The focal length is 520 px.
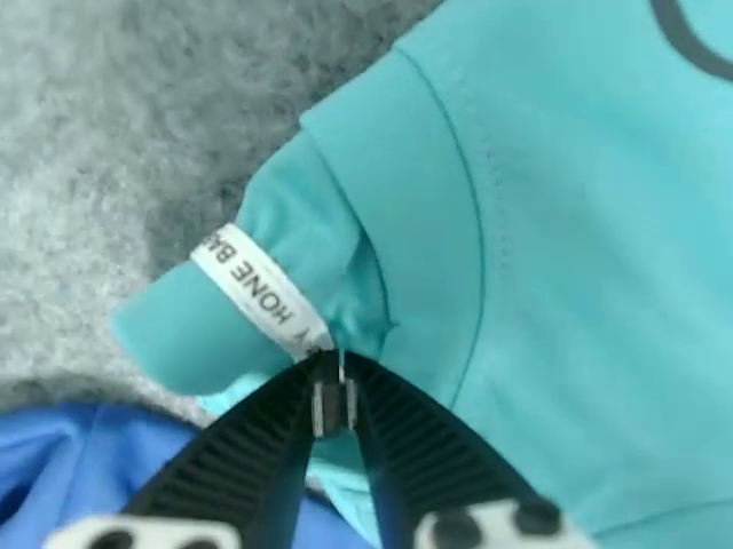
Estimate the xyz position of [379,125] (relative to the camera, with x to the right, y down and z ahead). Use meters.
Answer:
(0.003, -0.029, 0.099)

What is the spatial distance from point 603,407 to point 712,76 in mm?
73

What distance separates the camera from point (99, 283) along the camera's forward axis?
11.5cm

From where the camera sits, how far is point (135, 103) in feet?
0.331

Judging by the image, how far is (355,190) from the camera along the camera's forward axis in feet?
0.337

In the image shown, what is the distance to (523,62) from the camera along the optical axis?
0.095 meters

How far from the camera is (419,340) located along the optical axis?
11.5 cm

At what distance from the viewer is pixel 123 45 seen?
97 mm

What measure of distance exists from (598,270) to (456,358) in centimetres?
3.6

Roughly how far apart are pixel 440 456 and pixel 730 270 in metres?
0.074

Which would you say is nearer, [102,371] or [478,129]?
[478,129]

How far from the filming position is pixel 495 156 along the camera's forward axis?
0.332 ft

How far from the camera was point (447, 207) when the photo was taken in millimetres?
105

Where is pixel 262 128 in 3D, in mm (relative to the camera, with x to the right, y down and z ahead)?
(-20, -29, 103)

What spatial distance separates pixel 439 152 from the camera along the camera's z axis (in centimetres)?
10.1

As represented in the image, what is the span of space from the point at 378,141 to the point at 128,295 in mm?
66

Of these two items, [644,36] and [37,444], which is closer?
[644,36]

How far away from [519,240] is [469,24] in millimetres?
43

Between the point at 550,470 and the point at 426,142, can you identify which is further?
the point at 550,470

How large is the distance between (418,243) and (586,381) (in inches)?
2.04

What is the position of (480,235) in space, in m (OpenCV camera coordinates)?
(0.024, -0.008, 0.107)
